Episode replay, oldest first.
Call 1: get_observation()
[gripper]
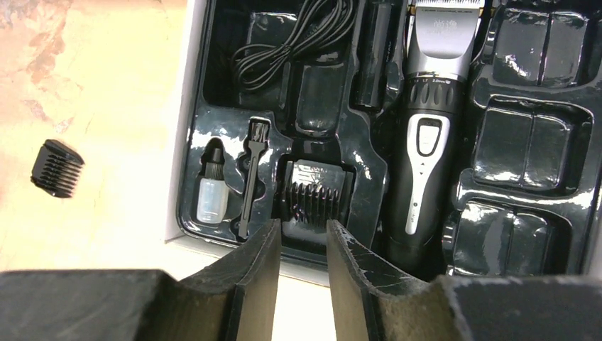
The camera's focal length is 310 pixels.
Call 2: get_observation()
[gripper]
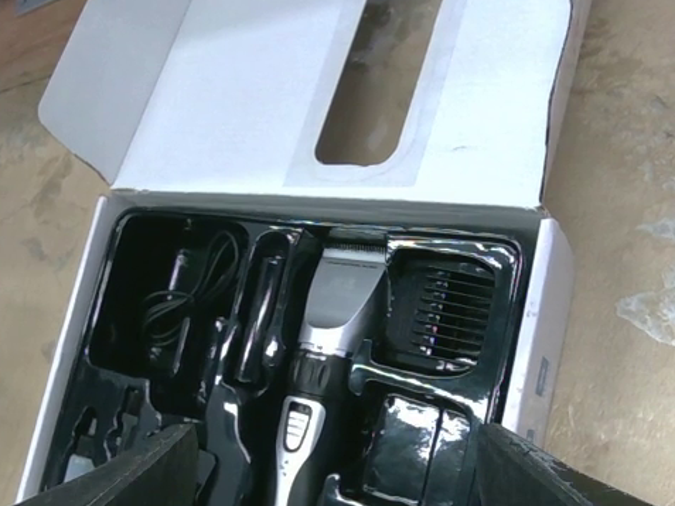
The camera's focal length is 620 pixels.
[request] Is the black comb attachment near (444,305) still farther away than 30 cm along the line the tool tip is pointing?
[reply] No
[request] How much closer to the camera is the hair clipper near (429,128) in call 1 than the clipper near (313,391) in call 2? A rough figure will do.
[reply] 10 cm
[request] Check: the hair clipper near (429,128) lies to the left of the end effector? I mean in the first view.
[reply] No
